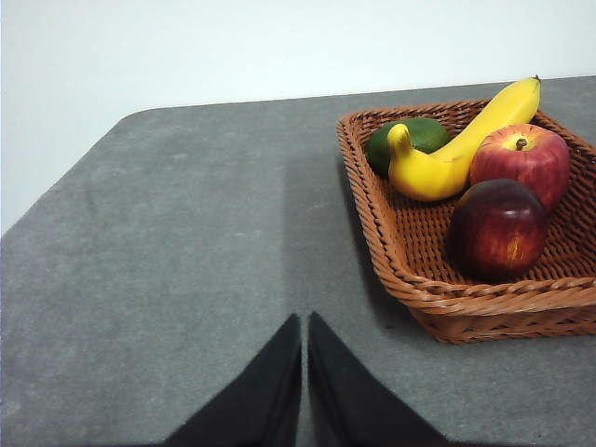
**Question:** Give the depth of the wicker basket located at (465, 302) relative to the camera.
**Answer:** 8.1 inches

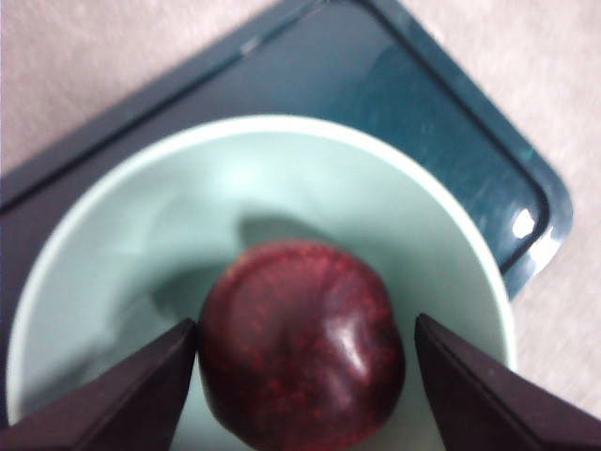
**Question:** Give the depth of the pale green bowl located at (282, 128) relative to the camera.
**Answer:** 4.7 inches

